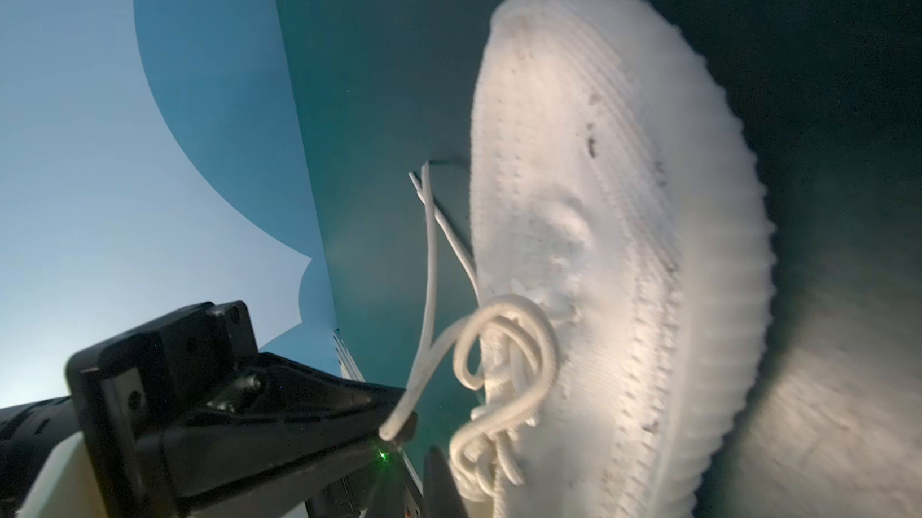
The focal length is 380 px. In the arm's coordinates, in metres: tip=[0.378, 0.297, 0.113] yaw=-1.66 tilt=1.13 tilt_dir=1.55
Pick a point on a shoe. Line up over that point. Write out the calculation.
Shoe: pixel (623, 227)
Going straight down, the gripper lands at: (595, 376)
Error right in the image: about -0.005 m (measured parallel to the ground, though from here the point appears right of the landing spot)
Error up in the image: about 0.046 m
Image right, in the arm's axes = (cos(yaw), sin(yaw)) = (cos(-1.66), sin(-1.66)) = (-0.089, -0.996)
Image up, in the arm's axes = (-sin(yaw), cos(yaw)) = (0.996, -0.089)
Move = error right * image right + error up * image up = -0.005 * (-0.089, -0.996) + 0.046 * (0.996, -0.089) = (0.046, 0.001) m
New position = tip + move = (0.378, 0.297) + (0.046, 0.001) = (0.424, 0.298) m
Distance to move = sqrt(0.046^2 + 0.001^2) = 0.046 m
Lined up already (within 0.02 m)? 0.046 >= 0.02, so no
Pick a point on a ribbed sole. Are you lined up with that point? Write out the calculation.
Ribbed sole: pixel (694, 129)
Going straight down, the gripper lands at: (595, 376)
Error right in the image: about -0.003 m
Error up in the image: about 0.069 m
Image right, in the arm's axes = (cos(yaw), sin(yaw)) = (cos(-1.66), sin(-1.66)) = (-0.089, -0.996)
Image up, in the arm's axes = (-sin(yaw), cos(yaw)) = (0.996, -0.089)
Move = error right * image right + error up * image up = -0.003 * (-0.089, -0.996) + 0.069 * (0.996, -0.089) = (0.069, -0.003) m
New position = tip + move = (0.378, 0.297) + (0.069, -0.003) = (0.447, 0.294) m
Distance to move = sqrt(0.069^2 + (-0.003)^2) = 0.069 m
Lined up (within 0.02 m)? 0.069 >= 0.02, so no
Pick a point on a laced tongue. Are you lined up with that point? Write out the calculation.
Laced tongue: pixel (510, 319)
Going straight down, the gripper lands at: (595, 376)
Error right in the image: about -0.023 m
Error up in the image: about 0.011 m
Image right, in the arm's axes = (cos(yaw), sin(yaw)) = (cos(-1.66), sin(-1.66)) = (-0.089, -0.996)
Image up, in the arm's axes = (-sin(yaw), cos(yaw)) = (0.996, -0.089)
Move = error right * image right + error up * image up = -0.023 * (-0.089, -0.996) + 0.011 * (0.996, -0.089) = (0.013, 0.022) m
New position = tip + move = (0.378, 0.297) + (0.013, 0.022) = (0.391, 0.319) m
Distance to move = sqrt(0.013^2 + 0.022^2) = 0.026 m
Lined up (within 0.02 m)? 0.026 >= 0.02, so no
